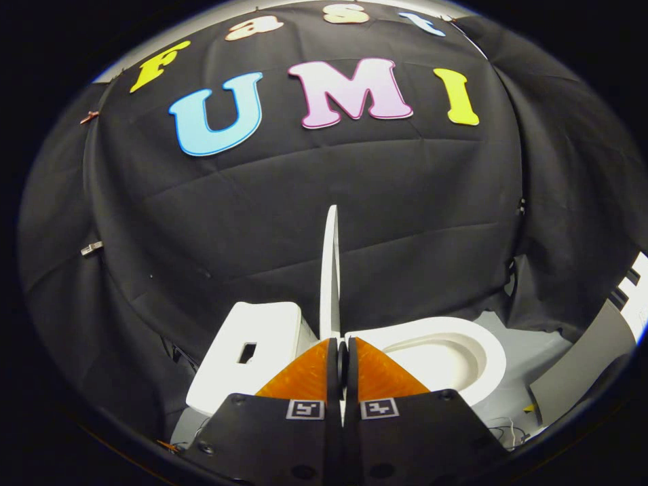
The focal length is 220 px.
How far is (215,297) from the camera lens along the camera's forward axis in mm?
769

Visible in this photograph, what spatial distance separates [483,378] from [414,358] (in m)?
0.242

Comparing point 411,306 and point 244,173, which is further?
point 411,306

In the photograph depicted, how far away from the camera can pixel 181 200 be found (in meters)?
0.620

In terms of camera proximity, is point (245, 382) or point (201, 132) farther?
point (201, 132)

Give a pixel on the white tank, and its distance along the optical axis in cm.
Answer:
(252, 355), 38.5 cm

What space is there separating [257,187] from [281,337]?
0.496m

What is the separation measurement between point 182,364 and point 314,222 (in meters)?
1.183

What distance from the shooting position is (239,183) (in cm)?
63.9

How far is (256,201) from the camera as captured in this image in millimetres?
667

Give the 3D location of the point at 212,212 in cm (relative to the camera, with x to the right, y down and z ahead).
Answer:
(-36.2, -11.7, 65.4)

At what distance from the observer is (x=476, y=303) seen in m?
0.978

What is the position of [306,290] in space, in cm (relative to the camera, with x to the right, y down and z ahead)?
(-6.6, 19.5, 79.0)

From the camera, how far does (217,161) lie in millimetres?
599

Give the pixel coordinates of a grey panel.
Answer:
(581, 368)

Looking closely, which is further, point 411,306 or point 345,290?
point 411,306

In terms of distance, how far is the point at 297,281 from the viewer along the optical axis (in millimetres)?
774

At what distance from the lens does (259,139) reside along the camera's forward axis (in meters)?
0.597

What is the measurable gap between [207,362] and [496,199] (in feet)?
3.760
